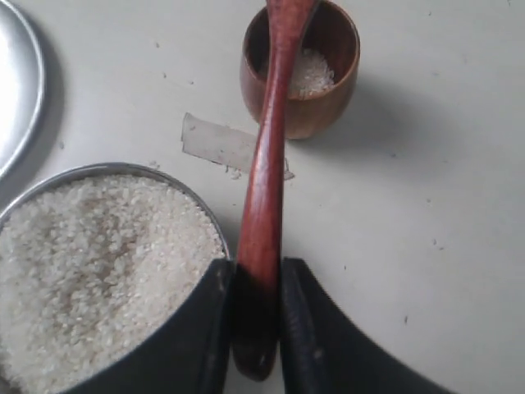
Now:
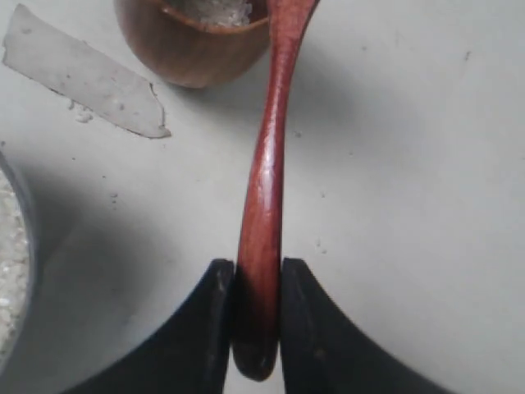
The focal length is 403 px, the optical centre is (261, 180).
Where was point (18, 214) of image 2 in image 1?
[215, 237]
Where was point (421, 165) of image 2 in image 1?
[519, 159]
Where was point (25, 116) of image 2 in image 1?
[200, 182]
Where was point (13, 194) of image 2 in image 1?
[211, 224]
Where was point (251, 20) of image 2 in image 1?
[335, 82]
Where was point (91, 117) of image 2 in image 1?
[240, 174]
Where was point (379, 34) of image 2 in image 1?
[449, 60]
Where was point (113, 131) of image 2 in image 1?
hidden
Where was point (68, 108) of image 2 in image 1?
[225, 172]
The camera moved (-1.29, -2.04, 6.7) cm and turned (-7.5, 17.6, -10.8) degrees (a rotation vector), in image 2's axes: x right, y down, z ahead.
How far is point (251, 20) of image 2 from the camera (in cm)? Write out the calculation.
Match in image 1: (335, 82)
Lens distortion: small
With the camera's turn undone = (335, 82) rotated by (7.5, -17.6, 10.8) degrees = (234, 30)
Parallax in x = 234 - 251 = -17 px
Pixels from centre = 234 - 261 = -27 px
Depth = (focal length × move right - pixels from centre × move ahead) / parallax = (403 × (-1.29) - (-27) × 6.7) / (-17) = (-519.87 - (-180.9)) / (-17) = -338.97 / (-17) = 19.9 cm
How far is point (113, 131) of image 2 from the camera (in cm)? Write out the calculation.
Match in image 1: hidden, so can't triangulate
Depth by eye ≈ 20.5 cm
